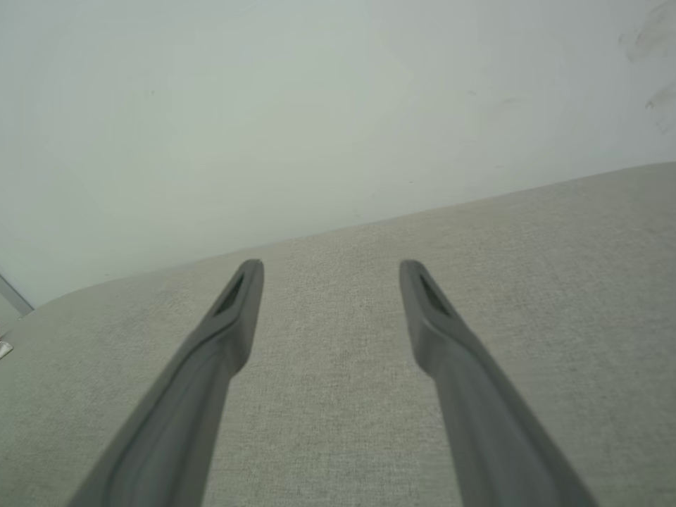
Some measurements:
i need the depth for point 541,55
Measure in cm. About 47.7 centimeters.
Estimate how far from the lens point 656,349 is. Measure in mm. About 211 millimeters.
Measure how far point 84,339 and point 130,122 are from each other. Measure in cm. About 38.3 centimeters.
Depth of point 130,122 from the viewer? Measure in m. About 0.592 meters.
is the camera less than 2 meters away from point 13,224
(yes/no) Yes.
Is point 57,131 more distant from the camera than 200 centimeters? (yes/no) No.
